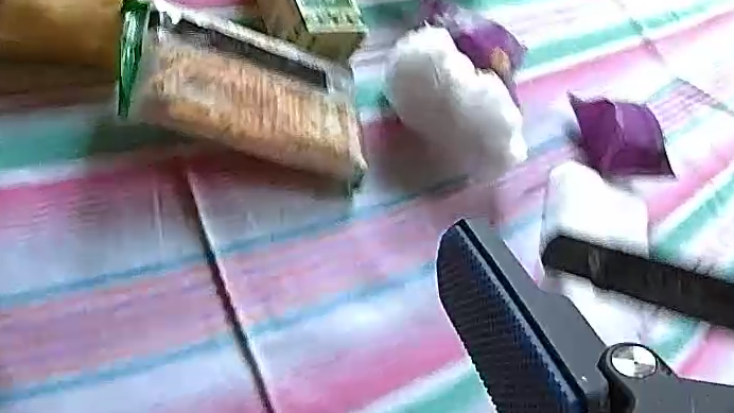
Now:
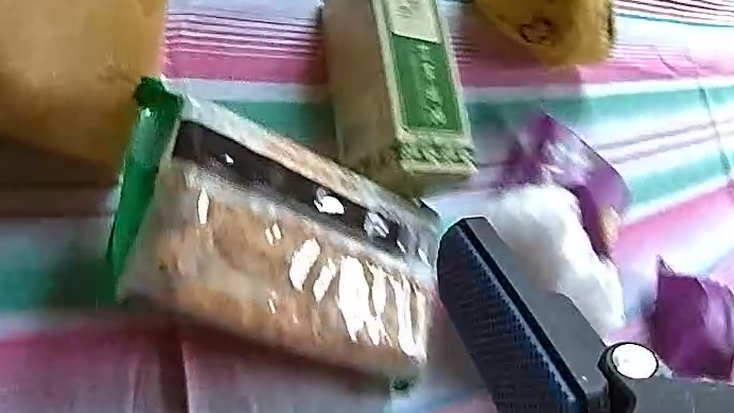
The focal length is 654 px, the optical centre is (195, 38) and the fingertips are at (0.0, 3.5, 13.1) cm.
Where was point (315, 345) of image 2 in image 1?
[271, 143]
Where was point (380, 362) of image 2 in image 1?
[325, 160]
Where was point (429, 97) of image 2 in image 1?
out of view
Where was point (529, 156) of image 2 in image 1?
[419, 24]
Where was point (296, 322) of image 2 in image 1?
[253, 125]
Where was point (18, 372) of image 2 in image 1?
[75, 199]
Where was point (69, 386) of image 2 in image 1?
[112, 204]
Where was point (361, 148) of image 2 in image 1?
[283, 30]
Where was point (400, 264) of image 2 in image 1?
[324, 94]
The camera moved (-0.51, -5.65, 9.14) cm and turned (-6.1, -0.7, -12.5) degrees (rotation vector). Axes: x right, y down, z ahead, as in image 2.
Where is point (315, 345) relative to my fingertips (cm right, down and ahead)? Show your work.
Same point in image 1: (271, 143)
Lens distortion: too large to triangulate
Depth by eye ≈ 15.0 cm
Right of the camera ≈ 3.0 cm
Down from the camera ≈ 7.7 cm
Offset = (right, down, depth) − fingertips = (3.0, 7.7, 15.0) − (0.0, 3.5, 13.1) = (3.0, 4.2, 1.9) cm
Is that point where the fingertips would close? no
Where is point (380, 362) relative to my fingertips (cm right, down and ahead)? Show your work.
Same point in image 1: (325, 160)
Lens distortion: too large to triangulate
Depth by eye ≈ 15.8 cm
Right of the camera ≈ 5.1 cm
Down from the camera ≈ 8.9 cm
Offset = (right, down, depth) − fingertips = (5.1, 8.9, 15.8) − (0.0, 3.5, 13.1) = (5.1, 5.4, 2.7) cm
Is that point where the fingertips would close? no
